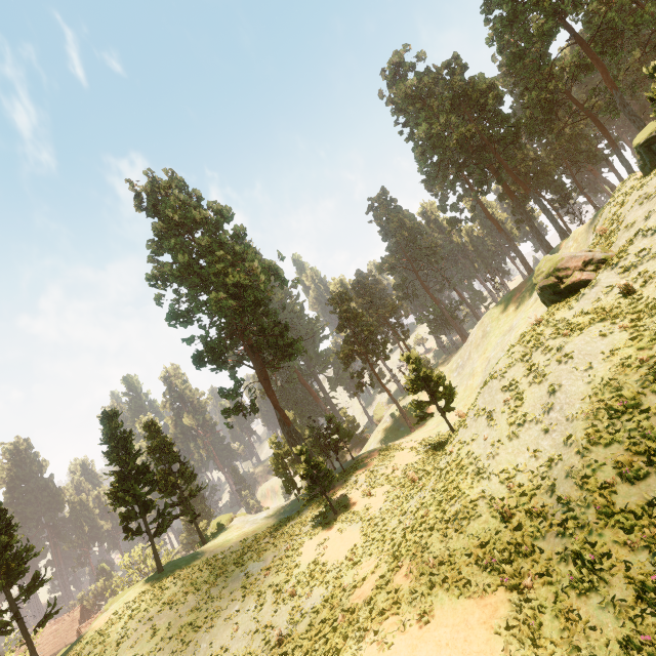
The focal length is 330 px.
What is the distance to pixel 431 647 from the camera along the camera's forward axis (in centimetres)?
1030

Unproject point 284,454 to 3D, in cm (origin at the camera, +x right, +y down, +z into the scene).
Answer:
(-618, 1797, 4656)

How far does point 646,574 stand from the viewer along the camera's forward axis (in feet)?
25.4

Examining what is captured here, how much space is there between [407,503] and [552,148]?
2605 inches

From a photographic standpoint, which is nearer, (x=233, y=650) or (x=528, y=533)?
(x=528, y=533)

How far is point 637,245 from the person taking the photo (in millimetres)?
16312

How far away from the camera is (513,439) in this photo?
14.8m

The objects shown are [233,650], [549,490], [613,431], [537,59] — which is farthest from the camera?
[537,59]

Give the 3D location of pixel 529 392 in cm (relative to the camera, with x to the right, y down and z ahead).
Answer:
(968, 308, 1577)

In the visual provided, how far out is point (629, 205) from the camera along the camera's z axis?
21.5 metres

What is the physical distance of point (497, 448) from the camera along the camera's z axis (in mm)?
15266

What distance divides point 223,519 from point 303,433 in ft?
70.2

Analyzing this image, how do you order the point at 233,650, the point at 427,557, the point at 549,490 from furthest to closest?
the point at 233,650
the point at 427,557
the point at 549,490

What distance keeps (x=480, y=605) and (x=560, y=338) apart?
12138 millimetres

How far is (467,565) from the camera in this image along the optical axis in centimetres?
1198

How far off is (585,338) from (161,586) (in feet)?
119

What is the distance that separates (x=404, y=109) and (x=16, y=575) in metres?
74.3

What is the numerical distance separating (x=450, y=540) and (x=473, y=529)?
1066 mm

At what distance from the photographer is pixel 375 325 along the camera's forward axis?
161 feet

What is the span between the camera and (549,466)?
12.5 metres

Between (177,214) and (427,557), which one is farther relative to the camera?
(177,214)

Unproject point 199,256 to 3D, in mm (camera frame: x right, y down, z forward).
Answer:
(-15001, -8307, 38250)

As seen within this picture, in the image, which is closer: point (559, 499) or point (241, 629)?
point (559, 499)
